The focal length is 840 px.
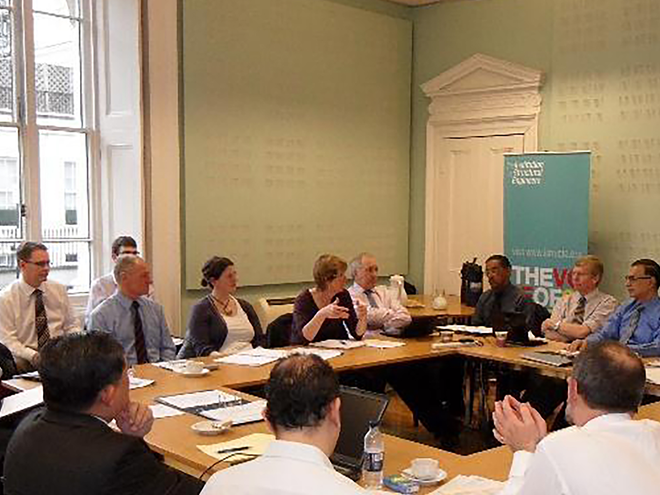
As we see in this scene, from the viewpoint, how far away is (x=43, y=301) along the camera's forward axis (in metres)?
5.96

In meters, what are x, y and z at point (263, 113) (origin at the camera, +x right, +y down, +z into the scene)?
(-0.60, -1.22, 7.90)

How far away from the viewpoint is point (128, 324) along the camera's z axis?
504cm

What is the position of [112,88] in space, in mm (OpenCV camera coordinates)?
(-1803, -1320, 7343)

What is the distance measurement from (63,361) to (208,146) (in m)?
5.45

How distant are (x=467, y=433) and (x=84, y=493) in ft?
14.6

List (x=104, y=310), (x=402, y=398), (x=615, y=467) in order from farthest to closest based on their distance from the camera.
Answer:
(x=402, y=398), (x=104, y=310), (x=615, y=467)

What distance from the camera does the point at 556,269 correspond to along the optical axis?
24.1 ft

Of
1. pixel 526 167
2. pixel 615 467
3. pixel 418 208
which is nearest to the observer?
pixel 615 467

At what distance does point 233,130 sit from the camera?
25.3 feet

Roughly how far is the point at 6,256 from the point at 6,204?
42 centimetres

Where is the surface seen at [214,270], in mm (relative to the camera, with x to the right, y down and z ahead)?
(-737, 151, 5544)

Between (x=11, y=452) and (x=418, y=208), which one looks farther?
(x=418, y=208)

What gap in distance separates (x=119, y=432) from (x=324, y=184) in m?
6.19

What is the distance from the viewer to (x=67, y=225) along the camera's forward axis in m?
7.37

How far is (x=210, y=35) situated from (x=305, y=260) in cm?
224

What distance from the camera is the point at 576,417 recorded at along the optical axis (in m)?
2.01

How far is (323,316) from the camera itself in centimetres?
553

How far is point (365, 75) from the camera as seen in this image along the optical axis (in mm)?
8686

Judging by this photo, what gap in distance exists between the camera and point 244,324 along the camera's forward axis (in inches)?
220

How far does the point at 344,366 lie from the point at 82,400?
2.62 m

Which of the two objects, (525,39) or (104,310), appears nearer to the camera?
(104,310)

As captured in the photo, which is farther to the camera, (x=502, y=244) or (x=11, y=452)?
(x=502, y=244)
